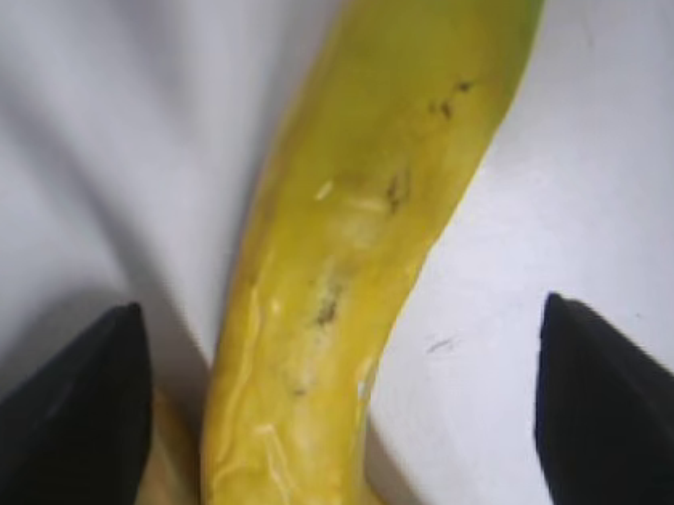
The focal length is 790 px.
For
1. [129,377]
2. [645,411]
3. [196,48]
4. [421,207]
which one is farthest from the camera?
[196,48]

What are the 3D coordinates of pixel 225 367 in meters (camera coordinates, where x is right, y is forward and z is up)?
(-0.022, 0.160, -0.023)

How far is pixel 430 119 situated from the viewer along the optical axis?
0.436 feet

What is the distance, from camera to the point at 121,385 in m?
0.107

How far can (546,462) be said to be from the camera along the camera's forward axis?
11.9cm

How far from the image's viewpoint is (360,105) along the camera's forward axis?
0.133 m

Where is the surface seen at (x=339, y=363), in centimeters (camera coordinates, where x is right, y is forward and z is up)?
(0.0, 15.2, -2.1)

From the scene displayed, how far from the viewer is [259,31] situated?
0.549 ft

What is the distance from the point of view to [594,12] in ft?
0.517

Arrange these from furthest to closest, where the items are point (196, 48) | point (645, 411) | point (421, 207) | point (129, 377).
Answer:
point (196, 48)
point (421, 207)
point (129, 377)
point (645, 411)

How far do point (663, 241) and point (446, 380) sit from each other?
63 millimetres

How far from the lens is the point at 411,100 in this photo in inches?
5.17

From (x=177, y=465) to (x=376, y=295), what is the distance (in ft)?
0.207

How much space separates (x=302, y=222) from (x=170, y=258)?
0.214 ft

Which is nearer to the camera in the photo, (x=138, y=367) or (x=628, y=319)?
(x=138, y=367)

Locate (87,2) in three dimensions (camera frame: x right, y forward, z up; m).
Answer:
(-0.054, 0.169, 0.054)

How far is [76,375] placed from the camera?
96 millimetres

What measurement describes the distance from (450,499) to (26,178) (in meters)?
0.138

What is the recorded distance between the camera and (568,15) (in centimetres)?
15.8

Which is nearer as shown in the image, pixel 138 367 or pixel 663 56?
pixel 138 367

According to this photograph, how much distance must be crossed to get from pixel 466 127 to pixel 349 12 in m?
0.030

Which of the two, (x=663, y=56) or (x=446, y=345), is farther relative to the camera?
(x=446, y=345)
